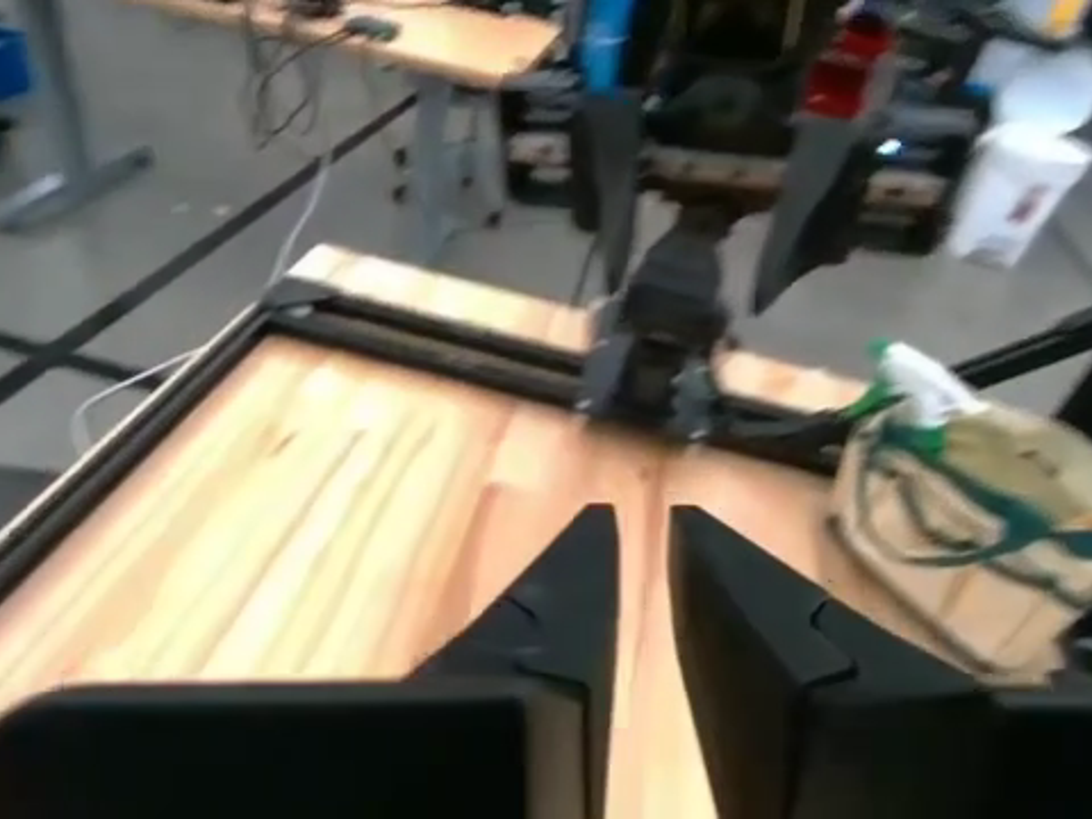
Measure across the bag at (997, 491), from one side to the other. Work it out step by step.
Physical size ≈ 18.5 cm
Edge pixels: (908, 606), (1052, 421)
Apparent size = √((1052 - 908)² + (606 - 421)²) = 234 px
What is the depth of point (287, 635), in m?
0.462
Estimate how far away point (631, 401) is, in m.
0.680
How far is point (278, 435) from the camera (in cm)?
59.6
